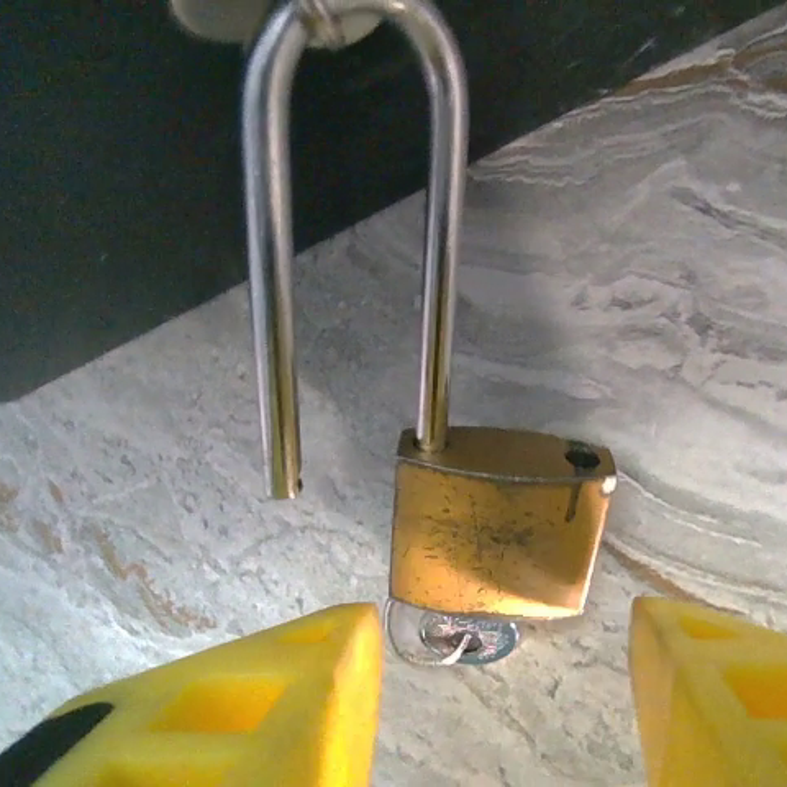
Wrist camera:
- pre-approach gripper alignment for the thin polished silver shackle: left: 0.9 inches / up: 3.0 inches
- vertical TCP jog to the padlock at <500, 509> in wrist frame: up: 0.8 inches
